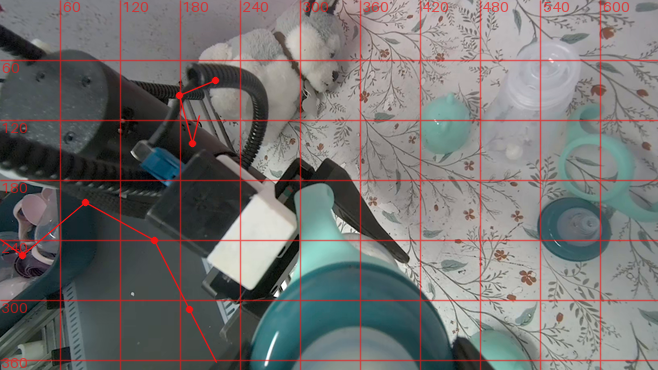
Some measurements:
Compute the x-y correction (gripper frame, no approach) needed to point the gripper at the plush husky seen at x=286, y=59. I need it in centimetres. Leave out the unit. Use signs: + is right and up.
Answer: [-10, 8]
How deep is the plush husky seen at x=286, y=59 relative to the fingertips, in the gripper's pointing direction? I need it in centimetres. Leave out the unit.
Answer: 39
